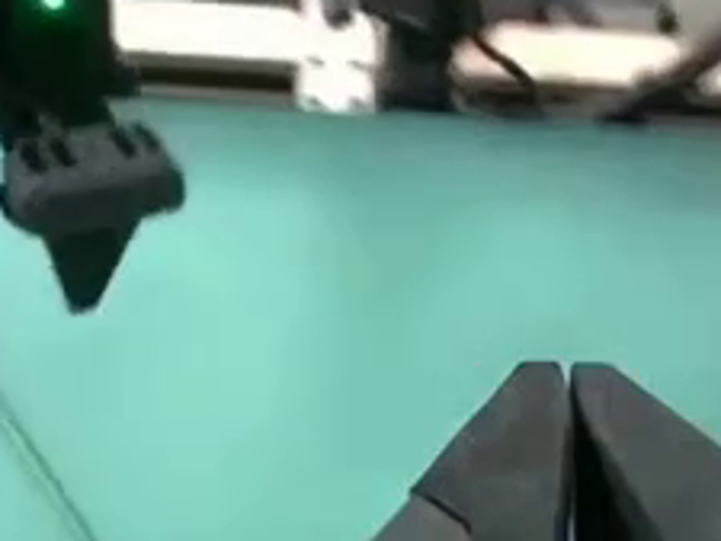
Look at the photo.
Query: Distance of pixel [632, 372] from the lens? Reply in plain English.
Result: Somewhere near 58.0 centimeters.
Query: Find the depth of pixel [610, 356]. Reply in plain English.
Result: Roughly 58.7 centimeters.
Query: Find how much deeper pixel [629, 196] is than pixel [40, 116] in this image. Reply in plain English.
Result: by 31.4 centimeters
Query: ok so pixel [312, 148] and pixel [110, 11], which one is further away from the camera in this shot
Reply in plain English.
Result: Pixel [312, 148] is more distant.
